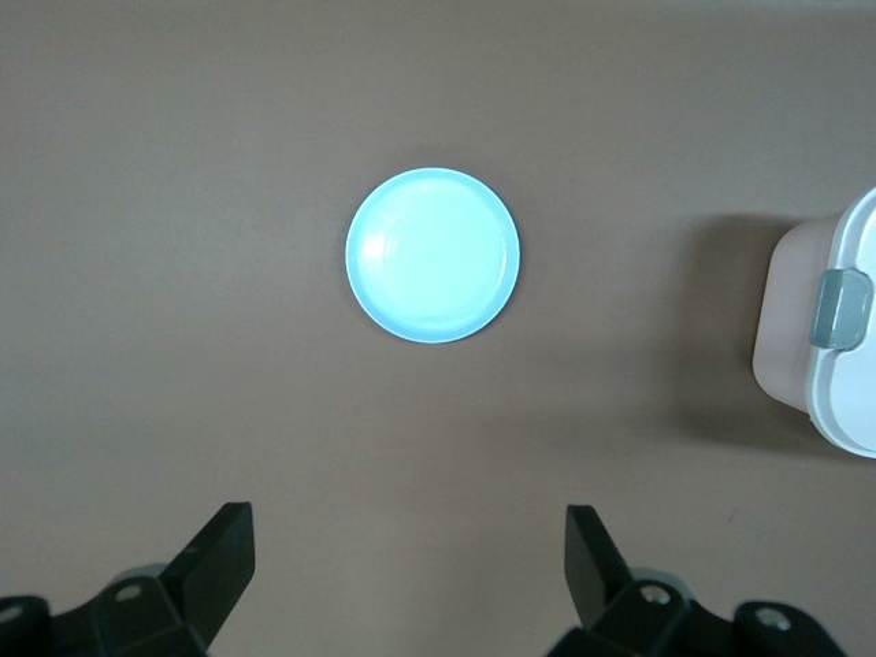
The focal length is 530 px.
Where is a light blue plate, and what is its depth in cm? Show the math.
Position in the image: (433, 245)
Endpoints: (346, 255), (519, 255)
Span in the image = 519 − 346 = 173 px
Actual span ≈ 18.5 cm
Distance from the camera = focal length × actual span ÷ span in the image = 530 × 18.5 ÷ 173 = 56.7 cm
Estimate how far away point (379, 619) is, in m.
0.624
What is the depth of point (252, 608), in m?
0.625
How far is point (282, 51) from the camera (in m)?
0.567
